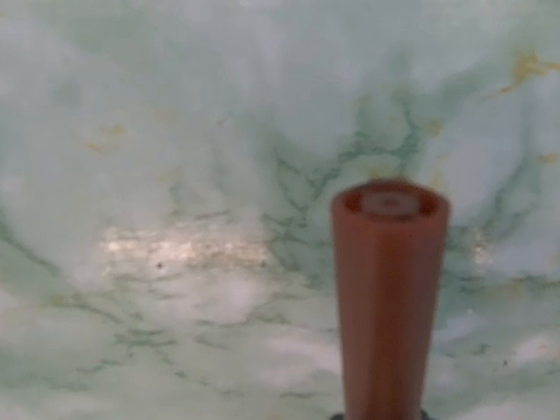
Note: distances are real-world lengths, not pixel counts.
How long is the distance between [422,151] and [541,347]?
5.4cm

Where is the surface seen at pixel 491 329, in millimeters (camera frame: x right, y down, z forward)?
(48, 25, 99)

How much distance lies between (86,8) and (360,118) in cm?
4.9

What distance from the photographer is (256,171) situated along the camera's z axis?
90 mm

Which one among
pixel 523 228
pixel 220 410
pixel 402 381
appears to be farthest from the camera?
pixel 220 410

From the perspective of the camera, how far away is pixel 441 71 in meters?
0.076

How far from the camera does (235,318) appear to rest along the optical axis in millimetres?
107

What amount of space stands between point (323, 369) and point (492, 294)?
4.2 centimetres

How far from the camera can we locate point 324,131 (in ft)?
0.276

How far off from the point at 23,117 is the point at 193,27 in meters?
0.036

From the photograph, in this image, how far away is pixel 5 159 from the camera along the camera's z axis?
0.097 metres

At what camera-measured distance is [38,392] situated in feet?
0.410

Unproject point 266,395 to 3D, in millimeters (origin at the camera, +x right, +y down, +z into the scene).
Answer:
(-2, 42, 116)

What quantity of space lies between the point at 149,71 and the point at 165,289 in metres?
0.044

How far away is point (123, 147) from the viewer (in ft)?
0.301

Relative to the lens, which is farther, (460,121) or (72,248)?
(72,248)

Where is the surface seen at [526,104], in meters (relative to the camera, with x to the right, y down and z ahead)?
(0.045, -0.018, 0.076)

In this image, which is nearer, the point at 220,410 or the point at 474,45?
the point at 474,45

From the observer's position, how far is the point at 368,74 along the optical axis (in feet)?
0.256

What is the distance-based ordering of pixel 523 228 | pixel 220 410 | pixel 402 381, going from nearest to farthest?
pixel 402 381 → pixel 523 228 → pixel 220 410

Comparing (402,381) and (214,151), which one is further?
(214,151)

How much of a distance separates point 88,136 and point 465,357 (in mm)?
91

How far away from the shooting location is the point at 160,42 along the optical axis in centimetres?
8.2
